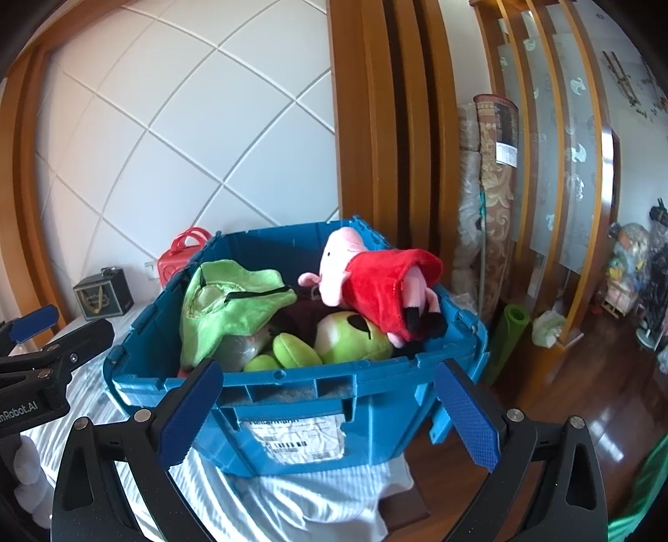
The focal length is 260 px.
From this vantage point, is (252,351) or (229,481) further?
(229,481)

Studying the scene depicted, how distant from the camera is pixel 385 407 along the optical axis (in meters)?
0.25

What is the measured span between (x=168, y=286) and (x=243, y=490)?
368 millimetres

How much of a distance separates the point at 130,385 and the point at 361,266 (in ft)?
0.95

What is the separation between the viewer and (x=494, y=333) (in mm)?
1127

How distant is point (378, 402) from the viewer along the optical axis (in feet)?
0.80

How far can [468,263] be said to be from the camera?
104.3 cm

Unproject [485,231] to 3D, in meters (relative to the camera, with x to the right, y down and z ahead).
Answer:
(0.699, -0.237, 0.982)

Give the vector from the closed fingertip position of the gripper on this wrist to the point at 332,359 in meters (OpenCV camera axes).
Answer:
(0.004, 0.049, 0.156)

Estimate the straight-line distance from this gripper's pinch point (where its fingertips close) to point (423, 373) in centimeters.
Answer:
12.9

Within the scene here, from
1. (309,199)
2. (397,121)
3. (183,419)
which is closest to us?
(183,419)

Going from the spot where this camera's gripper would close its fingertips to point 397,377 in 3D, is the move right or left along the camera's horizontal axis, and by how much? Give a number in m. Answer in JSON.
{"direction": "right", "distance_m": 0.059}

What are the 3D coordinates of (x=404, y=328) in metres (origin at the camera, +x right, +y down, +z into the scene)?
(0.080, 0.047, 0.261)

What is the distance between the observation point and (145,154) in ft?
2.39

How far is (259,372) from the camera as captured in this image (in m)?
0.20

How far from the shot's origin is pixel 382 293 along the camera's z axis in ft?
0.88

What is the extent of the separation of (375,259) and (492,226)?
0.99 meters

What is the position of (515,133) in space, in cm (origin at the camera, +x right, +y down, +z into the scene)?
(85.6, -69.4, 79.3)

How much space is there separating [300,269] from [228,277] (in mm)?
367

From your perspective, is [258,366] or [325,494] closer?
[258,366]

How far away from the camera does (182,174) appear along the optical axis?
2.653 ft

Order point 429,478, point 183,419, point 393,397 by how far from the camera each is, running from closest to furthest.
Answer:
point 183,419
point 393,397
point 429,478

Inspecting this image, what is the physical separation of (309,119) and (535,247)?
1.23 metres

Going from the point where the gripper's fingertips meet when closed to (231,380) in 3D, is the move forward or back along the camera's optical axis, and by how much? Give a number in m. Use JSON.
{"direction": "forward", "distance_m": 0.068}

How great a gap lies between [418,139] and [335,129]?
30.6 cm

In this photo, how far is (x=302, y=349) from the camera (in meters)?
0.27
